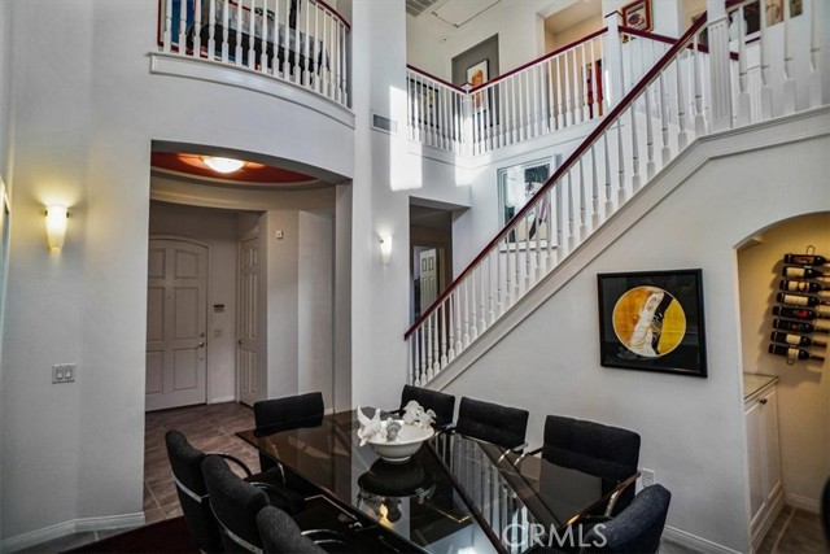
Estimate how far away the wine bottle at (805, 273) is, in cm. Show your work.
Edge pixels: (782, 272), (829, 273)
Actual span ≈ 34.6 cm
Span in pixels = √((829 - 782)² + (273 - 272)²) = 47 px
Focal length ≈ 410 px
Distance from the camera = focal length · actual span / span in pixels = 410 · 34.6 / 47 = 301.8 cm
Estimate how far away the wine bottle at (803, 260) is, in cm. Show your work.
Edge pixels: (782, 259), (829, 260)
Actual span ≈ 34.2 cm
Span in pixels = √((829 - 782)² + (260 - 259)²) = 47 px
Distance from the camera = focal length · actual span / span in pixels = 410 · 34.2 / 47 = 298.3 cm
